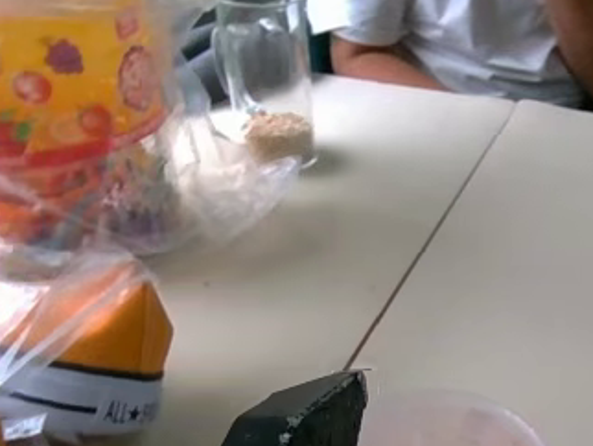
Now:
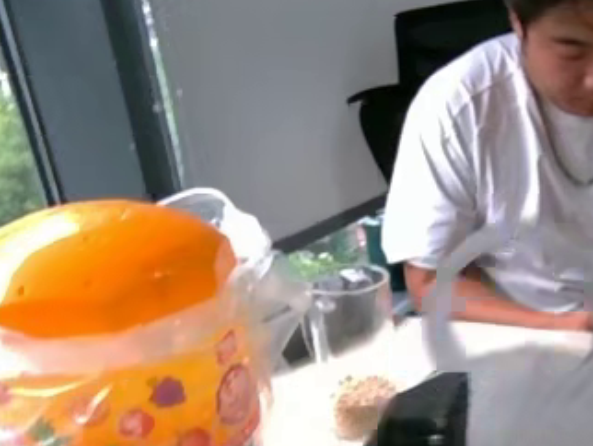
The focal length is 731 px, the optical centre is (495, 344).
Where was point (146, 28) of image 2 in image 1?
out of view
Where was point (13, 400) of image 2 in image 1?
out of view
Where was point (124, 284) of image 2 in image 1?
out of view
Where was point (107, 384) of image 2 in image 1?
out of view
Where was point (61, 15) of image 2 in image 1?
out of view
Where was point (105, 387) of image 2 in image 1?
out of view
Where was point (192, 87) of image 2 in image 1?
out of view
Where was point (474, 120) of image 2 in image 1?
out of view
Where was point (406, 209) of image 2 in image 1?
out of view
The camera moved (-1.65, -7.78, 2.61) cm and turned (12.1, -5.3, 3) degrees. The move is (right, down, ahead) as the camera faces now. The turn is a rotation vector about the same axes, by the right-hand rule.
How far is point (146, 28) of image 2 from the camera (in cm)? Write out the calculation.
Same point in image 1: out of view, so can't triangulate
Depth ≈ 91.0 cm
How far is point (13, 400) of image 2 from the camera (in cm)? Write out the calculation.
Same point in image 1: out of view, so can't triangulate
Depth ≈ 35.5 cm
